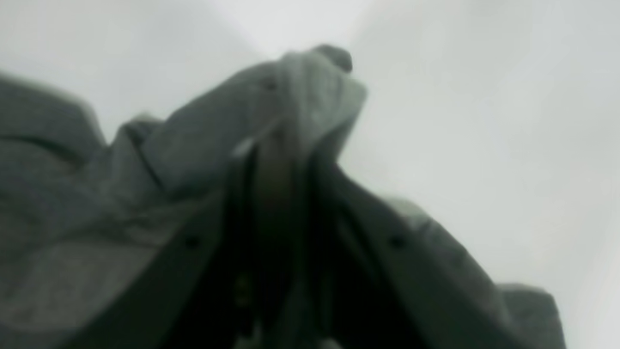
Input: Using depth, how far is the spot at (x=48, y=119) from the spot at (x=400, y=22)? (Unit: centimeters)
Output: 22.9 centimeters
Input: Say the depth of the spot at (x=540, y=191). (Unit: centimeters)
Output: 27.2 centimeters
Input: Guess how far the spot at (x=132, y=108) is from the lens. (Unit: centimeters)
Output: 31.4 centimeters
Input: Checking: how far is the spot at (x=88, y=41) from my camera right now? (Unit: centimeters)
Output: 33.5 centimeters
Input: Can you tell how far the spot at (x=400, y=22) is from the camera? (Unit: centimeters)
Output: 31.5 centimeters
Input: what is distance of the spot at (x=442, y=133) to the camera
(Unit: centimeters)
Output: 28.9 centimeters
Input: What's the distance from my viewpoint to the spot at (x=48, y=119)? (Unit: centimeters)
Output: 28.2 centimeters
